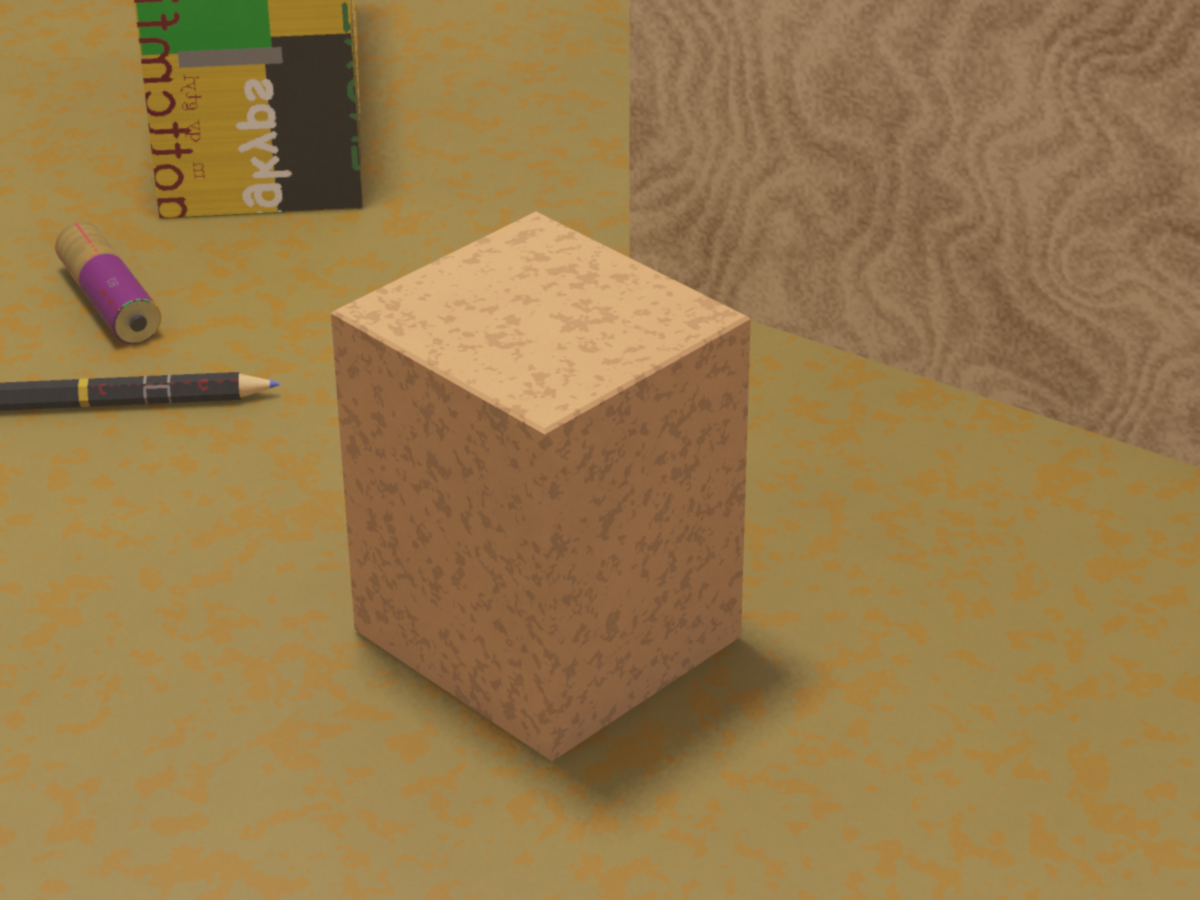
Q1. distance from camera to the battery?
A1. 74.5 centimeters.

Q2. width check, the battery vs 3 centimeters: is it wider
Yes or no?
A2. No.

Q3. Guess how far the box at [544, 477] is from the lens.
A3. 55.3 centimeters.

